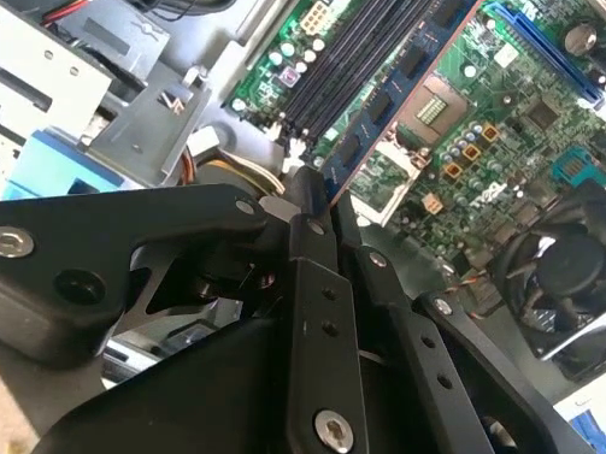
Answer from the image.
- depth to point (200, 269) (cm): 11
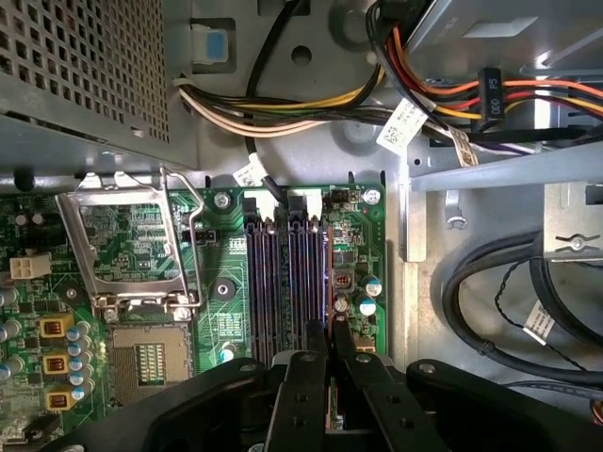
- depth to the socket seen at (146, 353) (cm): 19
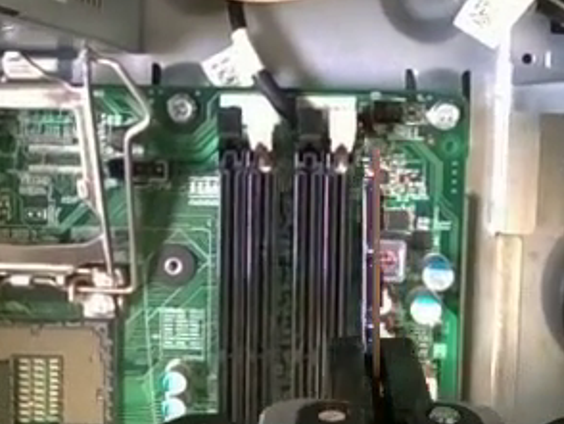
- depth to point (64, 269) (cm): 21
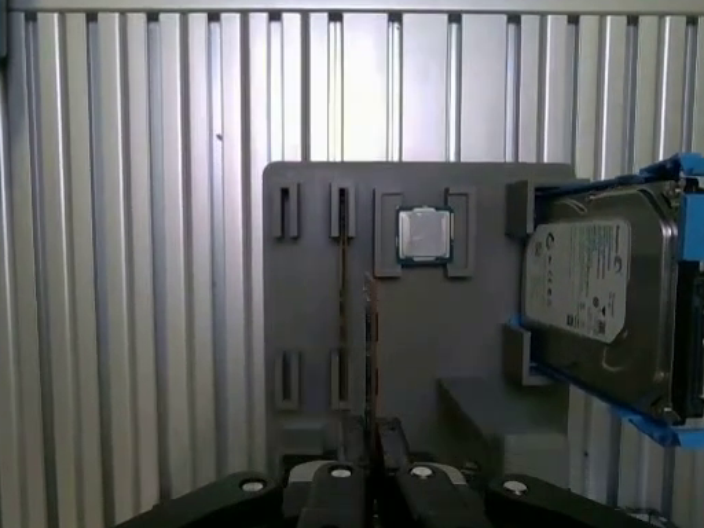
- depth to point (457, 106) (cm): 36
